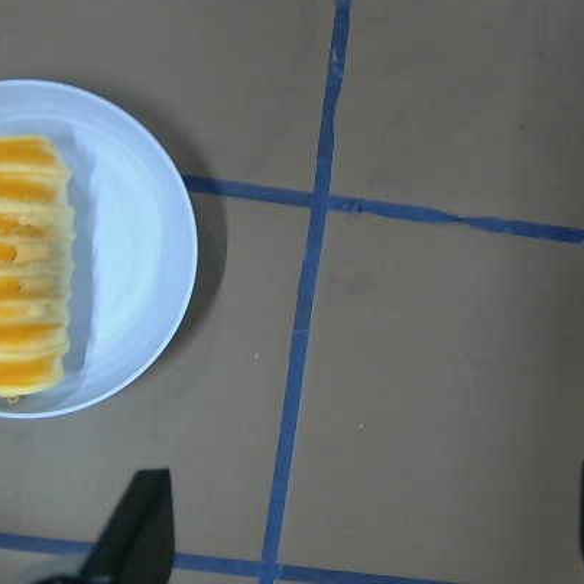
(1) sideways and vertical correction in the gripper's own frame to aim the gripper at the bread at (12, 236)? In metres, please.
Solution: 0.186 to the left, 0.034 up
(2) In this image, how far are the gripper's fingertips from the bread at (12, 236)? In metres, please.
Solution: 0.290
